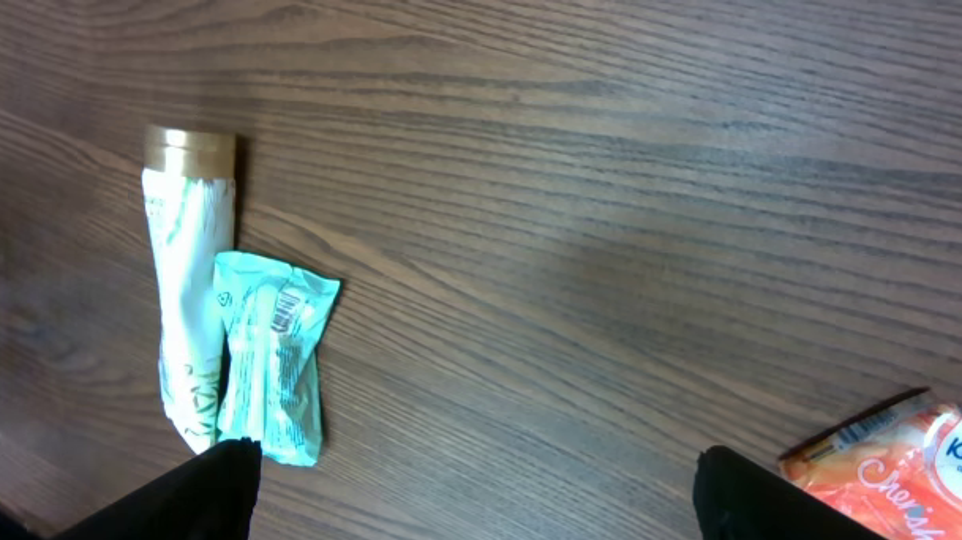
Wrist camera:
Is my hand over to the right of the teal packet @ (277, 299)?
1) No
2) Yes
2) Yes
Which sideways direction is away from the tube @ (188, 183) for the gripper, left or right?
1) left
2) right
2) right
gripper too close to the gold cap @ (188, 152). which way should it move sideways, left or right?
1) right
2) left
1) right
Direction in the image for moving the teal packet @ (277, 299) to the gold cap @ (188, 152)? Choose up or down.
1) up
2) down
1) up
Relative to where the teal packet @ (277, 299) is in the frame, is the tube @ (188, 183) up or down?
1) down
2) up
2) up
